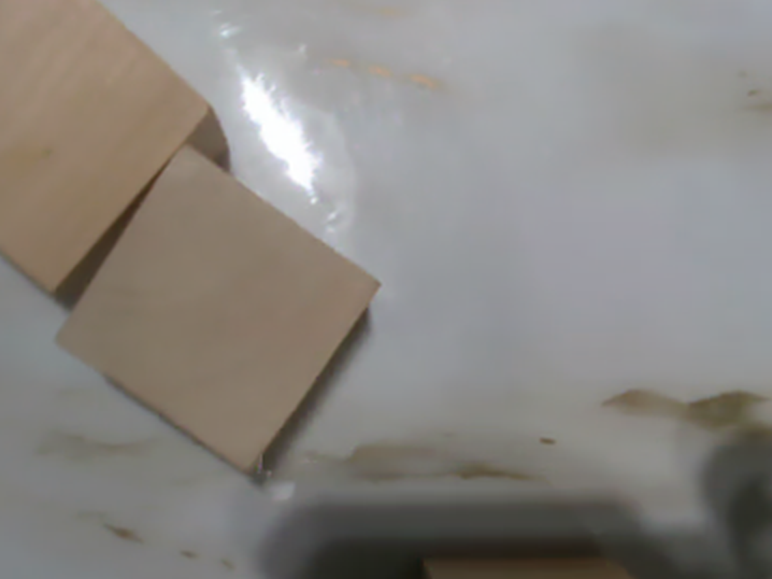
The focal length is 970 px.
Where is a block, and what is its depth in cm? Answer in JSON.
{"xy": [224, 302], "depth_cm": 19.6}
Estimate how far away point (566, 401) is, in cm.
25.0
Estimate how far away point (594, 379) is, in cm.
25.0
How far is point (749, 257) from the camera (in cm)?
24.9
